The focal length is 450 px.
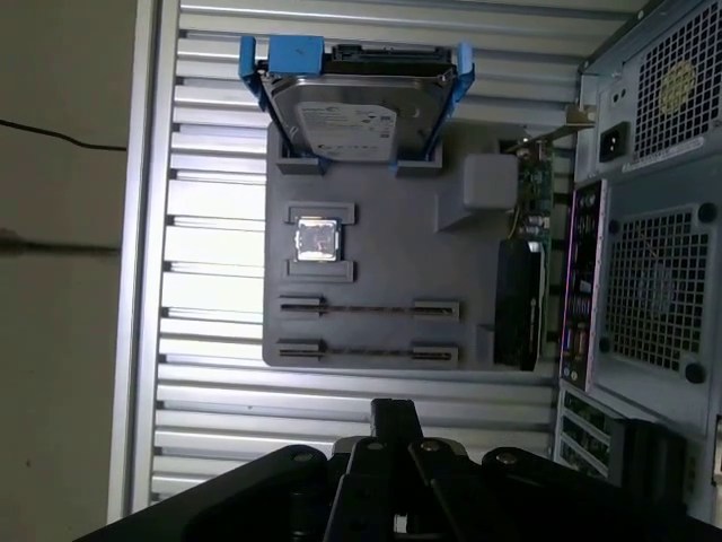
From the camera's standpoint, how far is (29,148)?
3.886ft

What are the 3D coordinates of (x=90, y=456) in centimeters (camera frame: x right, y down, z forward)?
(-75.1, 50.1, 122.2)

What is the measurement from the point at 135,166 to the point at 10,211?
43.95 inches

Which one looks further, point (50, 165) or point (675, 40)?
point (50, 165)

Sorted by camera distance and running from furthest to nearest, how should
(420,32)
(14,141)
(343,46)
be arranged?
(14,141)
(420,32)
(343,46)

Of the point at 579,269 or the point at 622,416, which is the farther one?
the point at 579,269

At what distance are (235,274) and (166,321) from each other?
0.07 m

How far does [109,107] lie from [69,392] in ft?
2.56

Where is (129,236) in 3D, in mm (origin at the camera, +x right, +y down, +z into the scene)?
(-197, -33, 376)

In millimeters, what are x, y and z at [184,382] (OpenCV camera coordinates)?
(-153, 92, 382)

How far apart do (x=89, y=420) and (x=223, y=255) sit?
1.13m

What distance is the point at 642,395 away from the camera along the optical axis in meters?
0.26

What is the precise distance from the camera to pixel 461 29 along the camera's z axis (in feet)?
1.23

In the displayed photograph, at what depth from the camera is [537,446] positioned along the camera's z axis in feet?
1.25

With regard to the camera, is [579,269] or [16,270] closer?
[579,269]

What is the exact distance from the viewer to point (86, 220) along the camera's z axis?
1.19m

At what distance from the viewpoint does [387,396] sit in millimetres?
380

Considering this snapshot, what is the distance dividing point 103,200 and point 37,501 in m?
0.86

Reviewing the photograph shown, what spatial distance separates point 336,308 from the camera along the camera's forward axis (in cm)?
36.8

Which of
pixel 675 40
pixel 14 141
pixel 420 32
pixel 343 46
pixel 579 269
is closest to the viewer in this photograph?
pixel 343 46

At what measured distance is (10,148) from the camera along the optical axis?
118.5cm

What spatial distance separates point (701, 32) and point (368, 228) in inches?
9.62

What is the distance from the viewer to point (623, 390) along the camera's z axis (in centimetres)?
28.3
